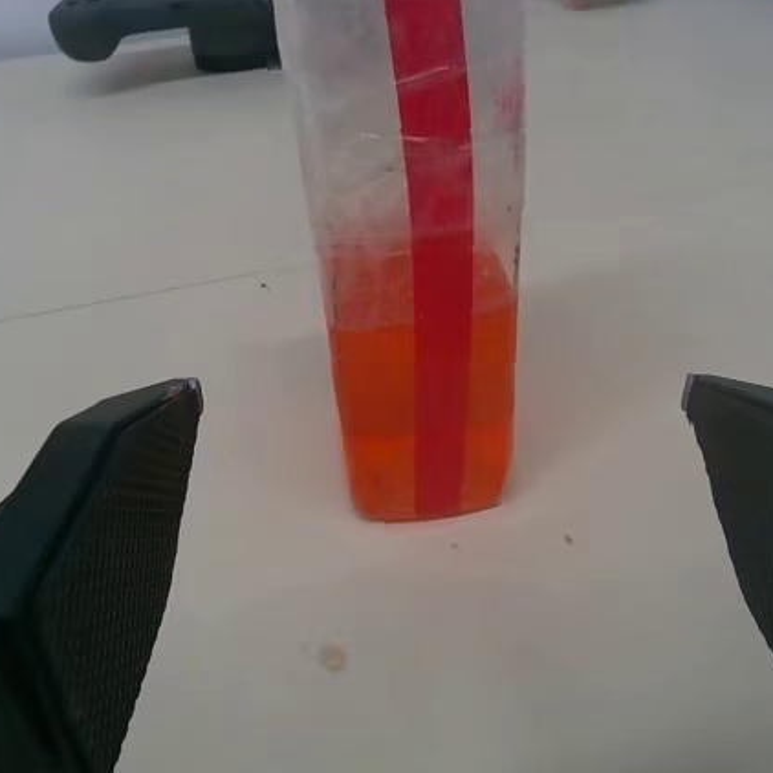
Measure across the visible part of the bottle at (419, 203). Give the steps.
Real size ≈ 4.3 cm
Edges: (309, 209), (522, 199)
Apparent size = √((522 - 309)² + (209 - 199)²) = 213 px
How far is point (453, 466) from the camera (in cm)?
17.7
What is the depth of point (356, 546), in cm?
17.9
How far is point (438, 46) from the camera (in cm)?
13.1
